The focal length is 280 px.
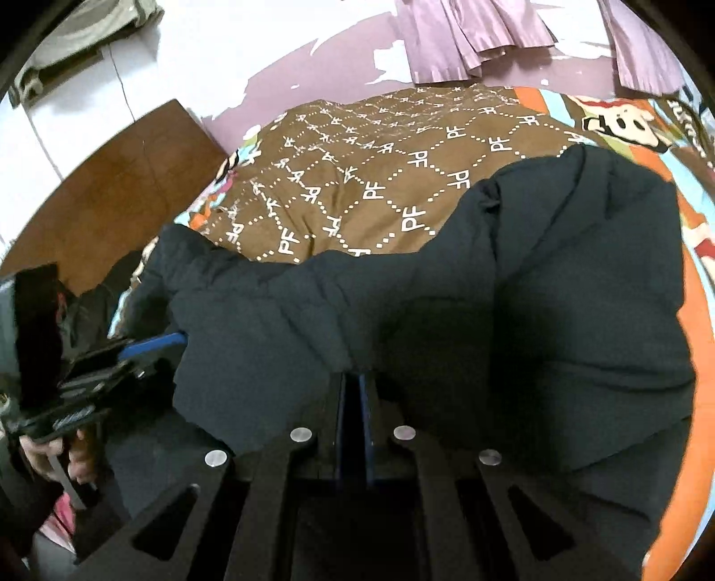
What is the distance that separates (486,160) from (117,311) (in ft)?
2.729

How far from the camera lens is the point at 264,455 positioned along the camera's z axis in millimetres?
67

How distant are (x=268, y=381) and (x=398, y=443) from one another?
7.2 centimetres

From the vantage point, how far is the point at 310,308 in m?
0.138

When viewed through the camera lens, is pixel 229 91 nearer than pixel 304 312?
No

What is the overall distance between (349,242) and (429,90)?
67.4 cm

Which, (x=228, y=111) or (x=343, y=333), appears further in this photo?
(x=228, y=111)

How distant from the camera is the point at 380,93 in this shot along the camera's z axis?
74.2 cm

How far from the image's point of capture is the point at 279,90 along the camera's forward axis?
31.48 inches

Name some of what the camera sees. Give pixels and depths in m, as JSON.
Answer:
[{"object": "brown patterned bedspread", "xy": [402, 170], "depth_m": 0.306}]

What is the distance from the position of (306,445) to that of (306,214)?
0.321 metres

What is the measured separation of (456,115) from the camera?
0.310 meters

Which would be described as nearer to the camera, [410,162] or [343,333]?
[343,333]

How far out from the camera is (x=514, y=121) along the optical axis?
0.244 meters

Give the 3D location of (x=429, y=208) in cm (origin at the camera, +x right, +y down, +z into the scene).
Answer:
(8.0, -10.7, 26.5)

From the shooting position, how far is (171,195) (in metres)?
0.869

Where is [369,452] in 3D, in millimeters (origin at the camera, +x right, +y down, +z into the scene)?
(5, 40, 71)

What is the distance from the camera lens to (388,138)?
0.378 metres
